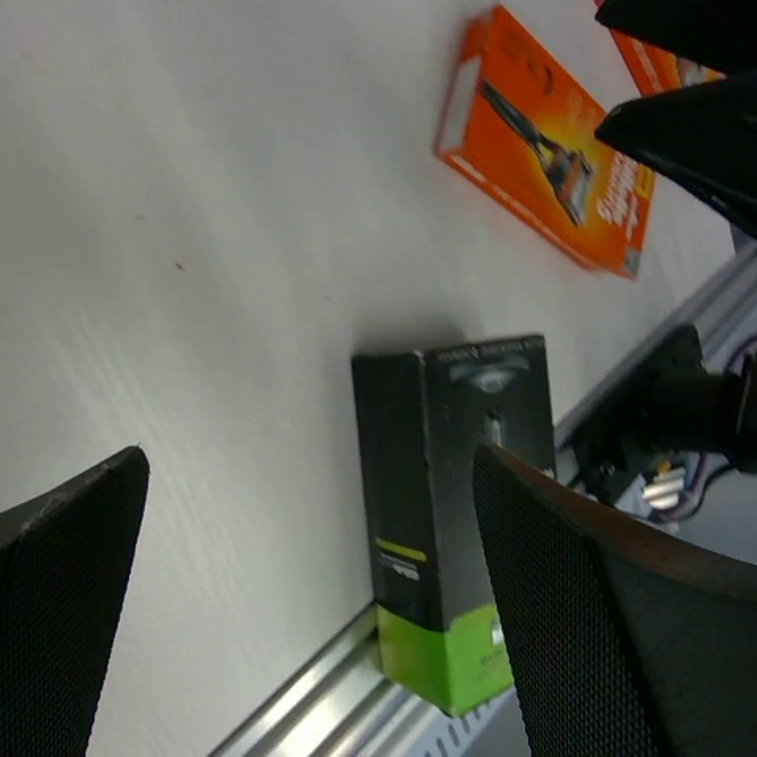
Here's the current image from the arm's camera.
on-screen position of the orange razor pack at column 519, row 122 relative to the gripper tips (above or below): above
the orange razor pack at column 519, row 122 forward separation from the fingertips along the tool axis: 28 cm
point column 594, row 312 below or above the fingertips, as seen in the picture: above
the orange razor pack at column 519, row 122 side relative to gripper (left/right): right
